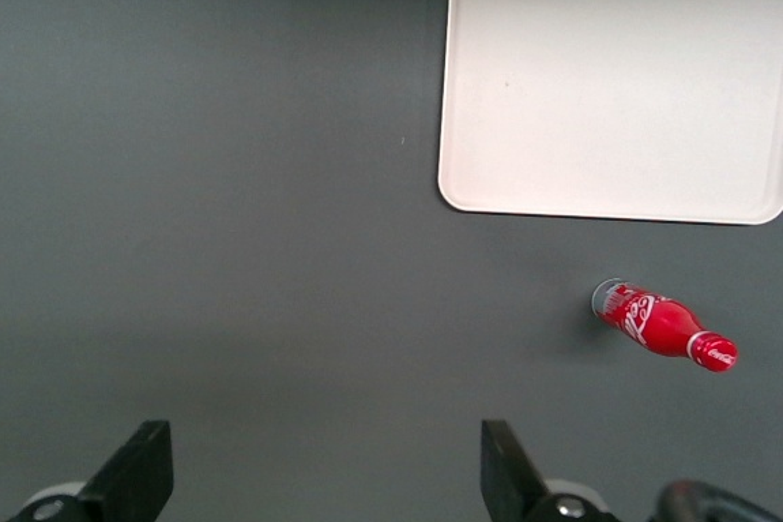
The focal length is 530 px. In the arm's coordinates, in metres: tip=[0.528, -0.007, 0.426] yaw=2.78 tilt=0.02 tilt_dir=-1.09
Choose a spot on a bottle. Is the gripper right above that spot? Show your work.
Bottle: at (654, 319)
Going straight down, the gripper lands at: (352, 251)
Error right in the image ≈ 0.274 m
Error up in the image ≈ -0.051 m
Image right, in the arm's axes = (cos(yaw), sin(yaw)) = (cos(2.78), sin(2.78)) = (-0.935, 0.354)
Image up, in the arm's axes = (-sin(yaw), cos(yaw)) = (-0.354, -0.935)
Move = error right * image right + error up * image up = 0.274 * (-0.935, 0.354) + (-0.051) * (-0.354, -0.935) = (-0.238, 0.145) m
New position = tip + move = (0.528, -0.007) + (-0.238, 0.145) = (0.290, 0.138) m
Distance to move = sqrt((-0.238)^2 + 0.145^2) = 0.279 m
Lined up (within 0.02 m)? 0.279 >= 0.02, so no
